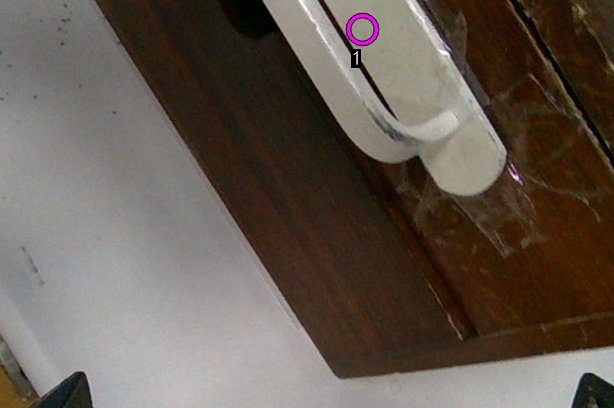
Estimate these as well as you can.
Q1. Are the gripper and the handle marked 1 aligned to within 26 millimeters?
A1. No

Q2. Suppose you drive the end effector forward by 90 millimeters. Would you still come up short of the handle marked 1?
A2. Yes

